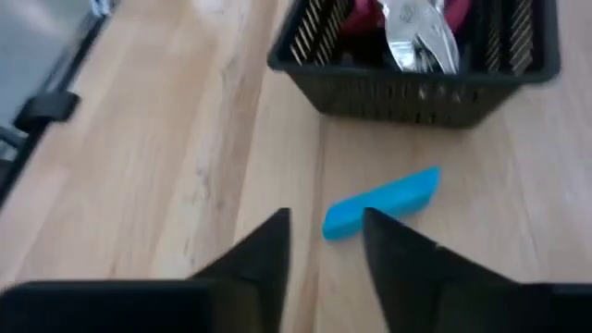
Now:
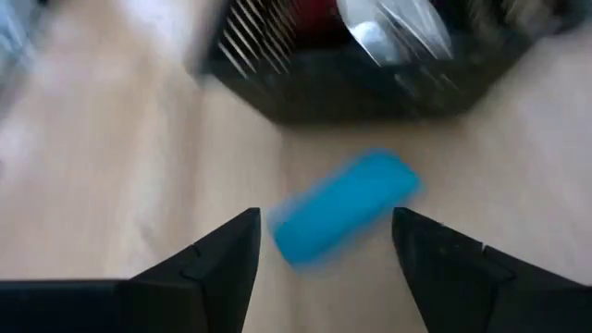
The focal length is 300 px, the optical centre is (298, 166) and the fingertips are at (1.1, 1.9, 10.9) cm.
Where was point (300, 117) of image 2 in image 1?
[340, 111]
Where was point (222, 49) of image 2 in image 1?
[291, 49]
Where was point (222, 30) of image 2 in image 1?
[293, 34]
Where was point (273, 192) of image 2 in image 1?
[311, 169]
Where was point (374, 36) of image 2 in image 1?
[404, 54]
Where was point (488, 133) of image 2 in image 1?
[486, 146]
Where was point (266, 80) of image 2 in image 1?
[323, 80]
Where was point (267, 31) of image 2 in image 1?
[323, 36]
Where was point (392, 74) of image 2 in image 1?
[418, 90]
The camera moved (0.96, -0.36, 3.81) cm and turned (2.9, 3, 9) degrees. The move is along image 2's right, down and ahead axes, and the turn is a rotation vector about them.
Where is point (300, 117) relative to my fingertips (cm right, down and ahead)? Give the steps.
Match in image 1: (340, 111)
Lens distortion: small
Without the rotation = (340, 111) rotated by (-2.9, -3, -9) degrees = (316, 122)
Shift in x = 316 − 300 = 16 px
Pixels from centre = 316 − 298 = 18 px
Depth = (focal length × move right − pixels from centre × move ahead) / shift = (300 × 0.96 − 18 × 3.81) / 16 = (288 − 68.58) / 16 = 219.42 / 16 = 13.7 cm
Right of the camera = (x − centre x) × depth / focal length = (300 − 298) × 13.7 / 300 = 0.1 cm
Down from the camera = (y − centre y) × depth / focal length = (117 − 166) × 13.7 / 300 = -2.2 cm
From the fingertips = (right, down, depth) − fingertips = (0.1, -2.2, 13.7) − (1.1, 1.9, 10.9) = (-1.0, -4.1, 2.8) cm
Between the fingers? no
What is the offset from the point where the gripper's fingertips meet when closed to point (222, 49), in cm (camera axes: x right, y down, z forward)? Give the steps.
Match in image 1: (291, 49)
Lens distortion: small
Without the rotation = (291, 49) rotated by (-2.9, -3, -9) degrees = (259, 69)
Shift in x = 259 − 222 = 37 px
Pixels from centre = 259 − 298 = -39 px
Depth = (focal length × move right − pixels from centre × move ahead) / shift = (300 × 0.96 − (-39) × 3.81) / 37 = (288 − (-148.59)) / 37 = 436.59 / 37 = 11.8 cm
Right of the camera = (x − centre x) × depth / focal length = (222 − 298) × 11.8 / 300 = -3.0 cm
Down from the camera = (y − centre y) × depth / focal length = (49 − 166) × 11.8 / 300 = -4.6 cm
From the fingertips = (right, down, depth) − fingertips = (-3.0, -4.6, 11.8) − (1.1, 1.9, 10.9) = (-4.1, -6.5, 0.9) cm
Between the fingers? no
